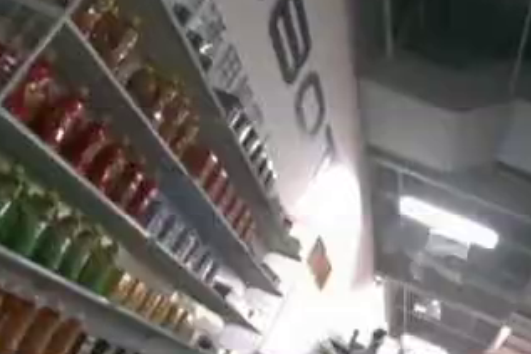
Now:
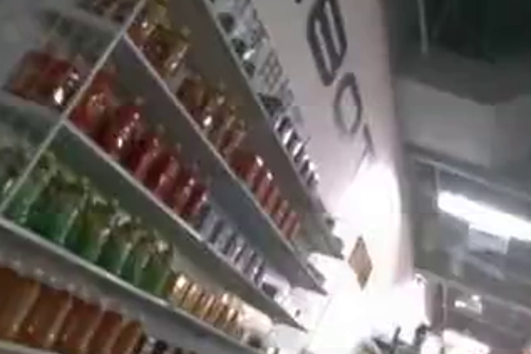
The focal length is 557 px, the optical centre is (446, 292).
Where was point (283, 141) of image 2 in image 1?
[240, 138]
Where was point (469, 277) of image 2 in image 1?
[429, 282]
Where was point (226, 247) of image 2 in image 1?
[176, 244]
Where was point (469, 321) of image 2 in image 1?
[428, 326]
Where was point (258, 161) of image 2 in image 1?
[212, 158]
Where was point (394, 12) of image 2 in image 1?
[360, 14]
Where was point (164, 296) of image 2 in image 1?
[107, 293]
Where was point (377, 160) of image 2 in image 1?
[338, 161]
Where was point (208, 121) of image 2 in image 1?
[159, 115]
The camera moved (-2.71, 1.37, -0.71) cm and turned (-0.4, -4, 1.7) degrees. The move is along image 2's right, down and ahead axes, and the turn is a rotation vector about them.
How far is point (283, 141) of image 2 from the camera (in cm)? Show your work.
Match in image 1: (240, 138)
Lens distortion: small
Without the rotation = (240, 138) rotated by (0.4, 4, -1.7) degrees = (278, 143)
Parallax in x = 278 - 283 = -5 px, too small to triangulate
Depth ~ 293.0 cm
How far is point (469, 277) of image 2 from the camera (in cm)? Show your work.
Match in image 1: (429, 282)
Lens distortion: small
Without the rotation = (429, 282) rotated by (0.4, 4, -1.7) degrees = (468, 278)
Parallax in x = 468 - 469 = -1 px, too small to triangulate
Depth ~ 957.8 cm
